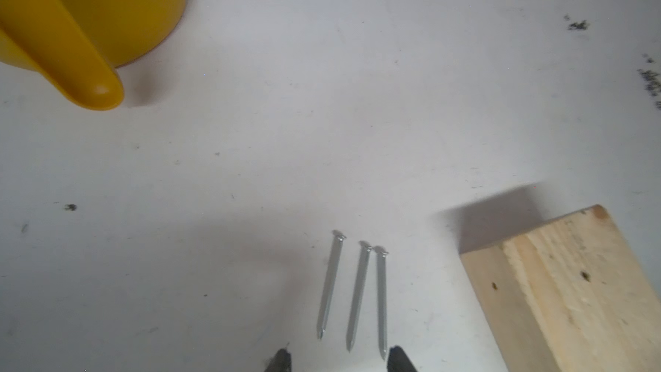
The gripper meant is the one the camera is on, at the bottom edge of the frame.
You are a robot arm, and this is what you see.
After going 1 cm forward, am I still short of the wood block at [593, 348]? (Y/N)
Y
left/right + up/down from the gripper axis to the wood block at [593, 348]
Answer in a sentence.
Aligning the claw with the wood block at [593, 348] in the tool frame takes 12.8 cm right and 2.4 cm down.
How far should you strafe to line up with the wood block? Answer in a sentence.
The TCP must translate sideways to align with the wood block, by 12.8 cm right.
